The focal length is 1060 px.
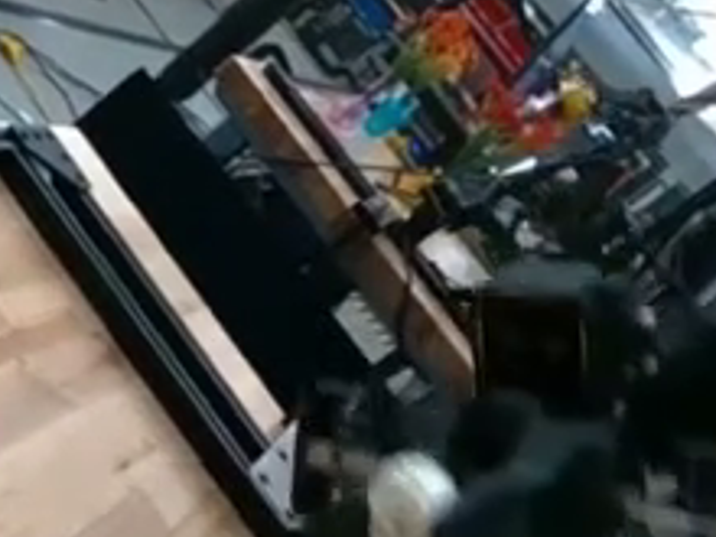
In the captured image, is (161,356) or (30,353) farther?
(161,356)

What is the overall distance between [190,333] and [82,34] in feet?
11.63

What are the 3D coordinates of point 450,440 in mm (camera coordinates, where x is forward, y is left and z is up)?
(388, -32, -62)

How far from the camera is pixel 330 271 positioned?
1769 millimetres

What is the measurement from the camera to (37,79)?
3.39 m

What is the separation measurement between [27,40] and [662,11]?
296.9 centimetres

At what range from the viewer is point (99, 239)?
77.5cm

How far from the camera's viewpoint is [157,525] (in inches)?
24.67

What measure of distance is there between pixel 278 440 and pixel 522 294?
422 mm

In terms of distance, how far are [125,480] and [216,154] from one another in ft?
3.88

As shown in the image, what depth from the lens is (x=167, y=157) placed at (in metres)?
1.75

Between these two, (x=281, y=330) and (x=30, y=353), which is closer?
(x=30, y=353)

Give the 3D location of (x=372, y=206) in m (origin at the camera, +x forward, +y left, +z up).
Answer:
(1.841, -0.020, 0.109)

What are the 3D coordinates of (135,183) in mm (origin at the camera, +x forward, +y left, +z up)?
(1764, 382, 144)

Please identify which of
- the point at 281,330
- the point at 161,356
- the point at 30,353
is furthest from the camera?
the point at 281,330

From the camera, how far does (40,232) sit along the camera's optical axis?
730 millimetres

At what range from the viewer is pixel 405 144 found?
7.819 feet

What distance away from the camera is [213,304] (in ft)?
5.71

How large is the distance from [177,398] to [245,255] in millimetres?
1008

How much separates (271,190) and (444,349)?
15.72 inches

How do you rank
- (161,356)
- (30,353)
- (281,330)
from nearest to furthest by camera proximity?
(30,353) → (161,356) → (281,330)

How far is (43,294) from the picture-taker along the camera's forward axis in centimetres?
68.1
